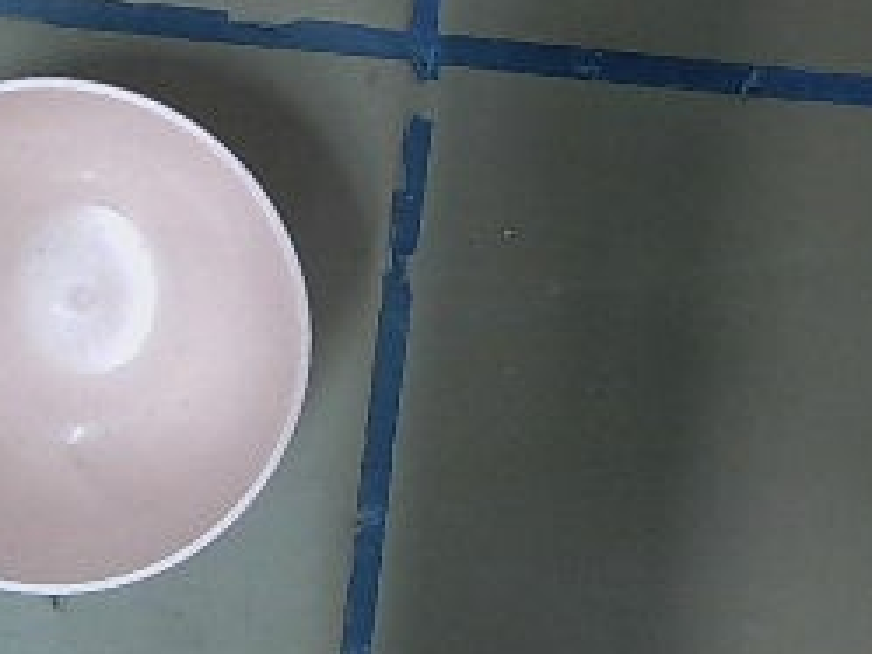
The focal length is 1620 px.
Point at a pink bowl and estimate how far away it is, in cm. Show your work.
Location: (47, 316)
Edges: (50, 78), (50, 592)
Apparent size = 592 - 78 = 514 px
Physical size: about 15.1 cm
Distance from the camera = focal length * physical size / apparent size = 1620 * 15.1 / 514 = 47.6 cm
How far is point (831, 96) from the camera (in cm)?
51.3
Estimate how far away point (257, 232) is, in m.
0.478
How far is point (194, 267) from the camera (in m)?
0.509
